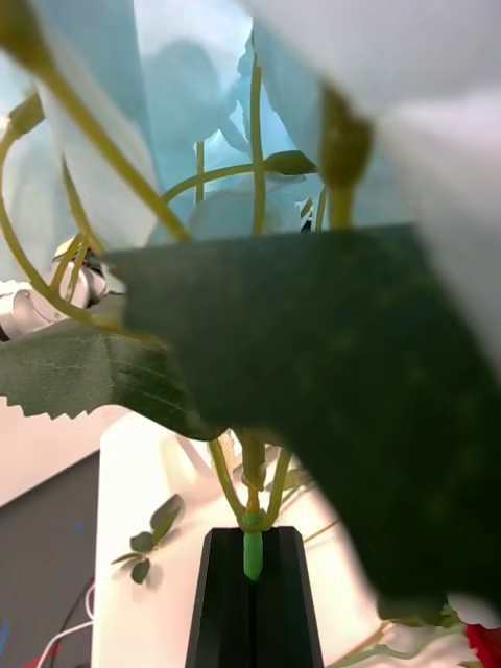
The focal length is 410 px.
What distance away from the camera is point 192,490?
0.67 metres

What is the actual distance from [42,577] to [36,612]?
179 mm

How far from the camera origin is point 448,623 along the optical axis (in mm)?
350

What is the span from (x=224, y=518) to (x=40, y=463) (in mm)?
2306

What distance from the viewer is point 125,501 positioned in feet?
2.38

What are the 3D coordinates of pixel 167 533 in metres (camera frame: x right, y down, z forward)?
(-0.115, 0.295, 0.606)

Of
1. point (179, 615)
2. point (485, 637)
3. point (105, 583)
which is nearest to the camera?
point (485, 637)

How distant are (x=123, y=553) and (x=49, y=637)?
1.33m

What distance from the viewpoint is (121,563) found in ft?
1.94

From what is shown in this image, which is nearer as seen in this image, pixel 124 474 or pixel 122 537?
pixel 122 537

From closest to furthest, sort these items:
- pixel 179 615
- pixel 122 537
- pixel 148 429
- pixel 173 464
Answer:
pixel 179 615
pixel 122 537
pixel 173 464
pixel 148 429

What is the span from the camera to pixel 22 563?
1969 mm

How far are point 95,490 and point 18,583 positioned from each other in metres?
0.53

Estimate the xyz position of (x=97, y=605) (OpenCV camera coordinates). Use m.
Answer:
(-0.199, 0.364, 0.546)

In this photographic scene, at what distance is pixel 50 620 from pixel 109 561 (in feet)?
4.49

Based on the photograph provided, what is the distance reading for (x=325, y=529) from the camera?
1.624ft

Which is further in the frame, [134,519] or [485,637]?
[134,519]

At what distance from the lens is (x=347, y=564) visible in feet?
1.46

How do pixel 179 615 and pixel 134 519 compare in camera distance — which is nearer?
pixel 179 615

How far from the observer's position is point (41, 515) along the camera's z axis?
2262mm

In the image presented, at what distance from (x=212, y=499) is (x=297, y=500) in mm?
146

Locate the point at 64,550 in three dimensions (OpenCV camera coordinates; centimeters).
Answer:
(-85.5, 101.7, 191.8)

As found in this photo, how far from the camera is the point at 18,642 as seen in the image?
156.1cm
